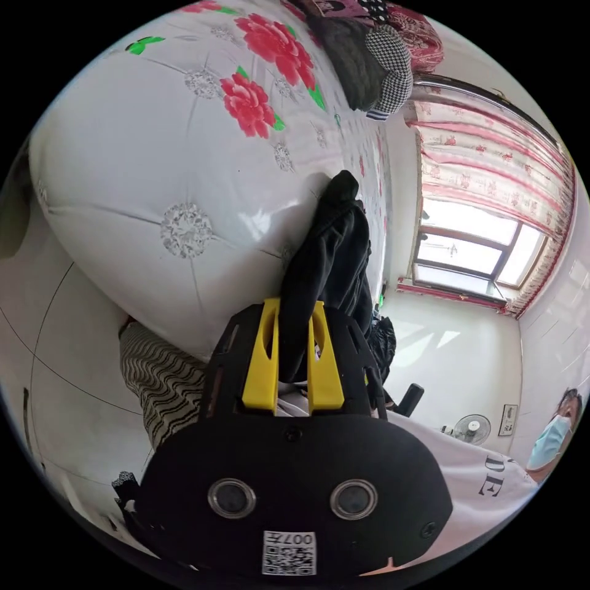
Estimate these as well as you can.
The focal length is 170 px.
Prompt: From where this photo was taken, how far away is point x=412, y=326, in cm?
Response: In this image, the depth of point x=412, y=326 is roughly 235.1 cm.

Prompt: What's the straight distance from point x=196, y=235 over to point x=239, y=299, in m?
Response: The estimated distance from point x=239, y=299 to point x=196, y=235 is 0.067 m.

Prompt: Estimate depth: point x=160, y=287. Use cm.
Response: The distance from the camera to point x=160, y=287 is 9.2 cm.

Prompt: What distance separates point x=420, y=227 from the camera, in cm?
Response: The depth of point x=420, y=227 is 200.9 cm.

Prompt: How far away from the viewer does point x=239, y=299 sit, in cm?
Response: Point x=239, y=299 has a depth from the camera of 14.9 cm.

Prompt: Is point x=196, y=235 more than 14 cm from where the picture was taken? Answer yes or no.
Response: No

